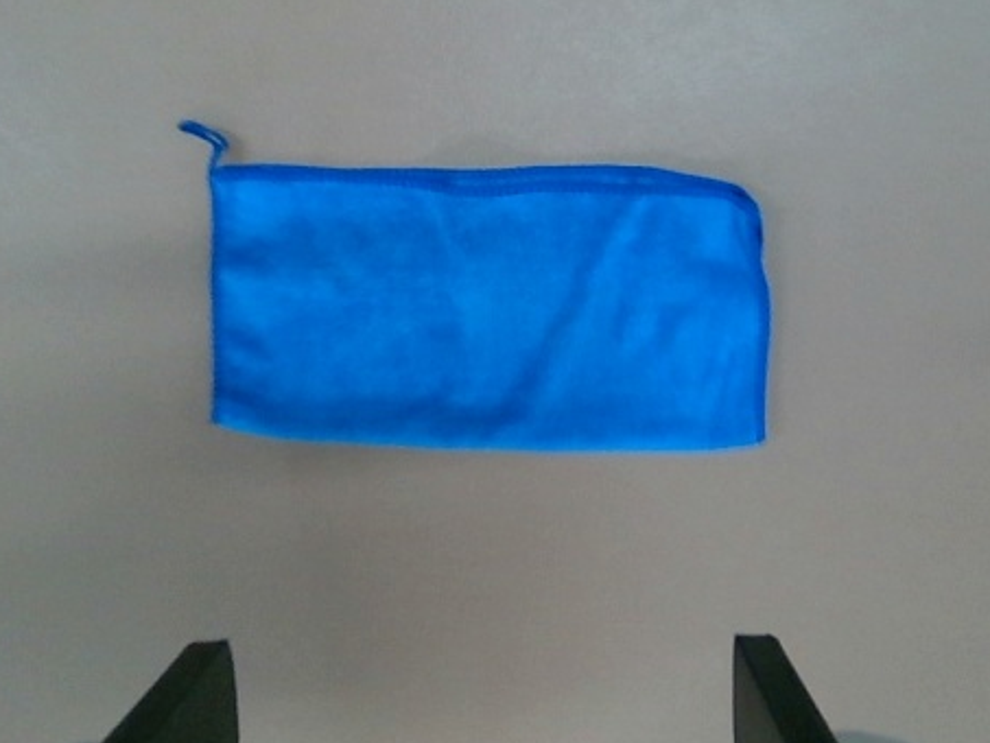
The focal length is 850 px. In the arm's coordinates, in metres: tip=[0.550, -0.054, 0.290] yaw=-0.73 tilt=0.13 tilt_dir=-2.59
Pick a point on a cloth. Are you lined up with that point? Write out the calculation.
Cloth: pixel (527, 307)
Going straight down, the gripper lands at: (534, 327)
Gap right in the picture ≈ -0.004 m
Gap up in the picture ≈ 0.011 m
Picture right, in the arm's axes = (cos(yaw), sin(yaw)) = (cos(-0.73), sin(-0.73)) = (0.745, -0.667)
Picture up, in the arm's axes = (-sin(yaw), cos(yaw)) = (0.667, 0.745)
Move = gap right · picture right + gap up · picture up = -0.004 · (0.745, -0.667) + 0.011 · (0.667, 0.745) = (0.004, 0.011) m
Target = tip + move = (0.550, -0.054) + (0.004, 0.011) = (0.554, -0.043) m
Length of the move = √(0.004² + 0.011²) = 0.012 m
Lined up (within 0.02 m)? 0.012 < 0.02, so yes
